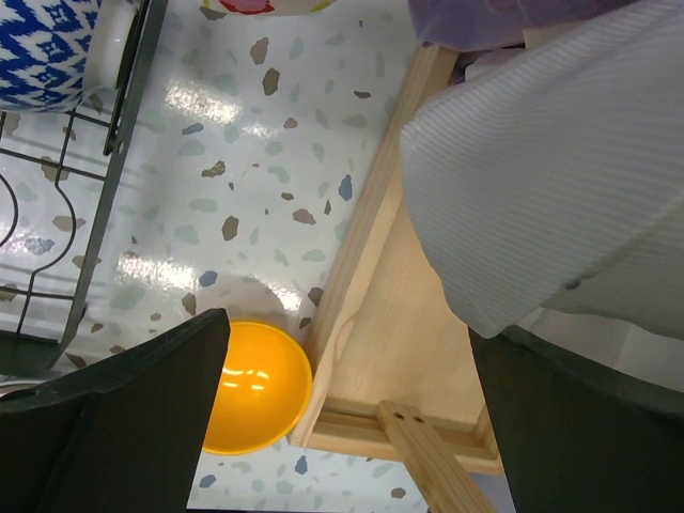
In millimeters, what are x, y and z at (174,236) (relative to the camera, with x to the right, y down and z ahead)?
(-139, -21, 331)

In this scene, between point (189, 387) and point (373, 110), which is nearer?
point (189, 387)

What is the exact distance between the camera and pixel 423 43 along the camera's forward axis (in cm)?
26.1

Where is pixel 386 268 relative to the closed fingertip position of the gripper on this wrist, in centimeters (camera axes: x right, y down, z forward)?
(3.4, -1.3, 23.7)

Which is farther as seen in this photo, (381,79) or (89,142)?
(381,79)

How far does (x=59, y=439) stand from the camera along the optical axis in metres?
0.065

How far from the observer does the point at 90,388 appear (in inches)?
3.01

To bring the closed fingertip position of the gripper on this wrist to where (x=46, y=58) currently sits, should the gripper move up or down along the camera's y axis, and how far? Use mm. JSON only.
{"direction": "up", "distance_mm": 114}

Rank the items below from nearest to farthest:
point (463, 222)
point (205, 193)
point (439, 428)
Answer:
point (463, 222), point (205, 193), point (439, 428)

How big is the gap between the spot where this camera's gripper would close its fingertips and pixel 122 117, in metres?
0.200

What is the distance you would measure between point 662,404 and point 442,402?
0.407 m

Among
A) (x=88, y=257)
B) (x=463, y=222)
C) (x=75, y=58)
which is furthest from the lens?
(x=88, y=257)

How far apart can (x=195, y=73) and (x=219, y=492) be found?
0.369m

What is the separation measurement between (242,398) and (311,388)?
0.209 feet

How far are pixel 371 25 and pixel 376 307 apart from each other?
0.240 meters

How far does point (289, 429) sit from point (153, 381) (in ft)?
0.858

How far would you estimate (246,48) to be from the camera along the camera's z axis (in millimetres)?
314

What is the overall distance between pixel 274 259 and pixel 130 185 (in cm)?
12.3

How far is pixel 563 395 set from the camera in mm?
82

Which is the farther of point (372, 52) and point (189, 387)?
point (372, 52)

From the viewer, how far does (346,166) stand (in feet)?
1.176

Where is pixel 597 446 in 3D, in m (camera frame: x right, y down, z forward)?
(0.042, 0.031, 0.071)

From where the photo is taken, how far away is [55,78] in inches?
8.07

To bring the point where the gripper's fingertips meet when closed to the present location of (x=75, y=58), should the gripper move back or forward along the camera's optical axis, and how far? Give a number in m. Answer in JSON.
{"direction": "forward", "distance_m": 0.056}

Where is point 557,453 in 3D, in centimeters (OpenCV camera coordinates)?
(4.2, 3.9, 8.4)

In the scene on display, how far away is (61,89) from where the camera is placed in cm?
21.2

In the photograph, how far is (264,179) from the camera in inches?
13.41
